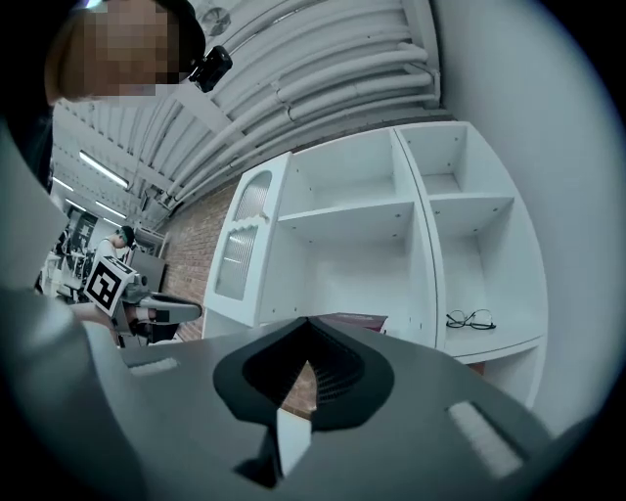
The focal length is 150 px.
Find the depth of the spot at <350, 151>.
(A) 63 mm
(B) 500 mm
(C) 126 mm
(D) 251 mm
B
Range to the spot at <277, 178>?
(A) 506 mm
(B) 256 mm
A
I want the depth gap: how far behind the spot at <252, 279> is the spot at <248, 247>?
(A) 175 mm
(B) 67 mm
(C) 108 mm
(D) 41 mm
B
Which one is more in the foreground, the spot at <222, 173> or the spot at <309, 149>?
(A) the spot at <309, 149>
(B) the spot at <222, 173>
A
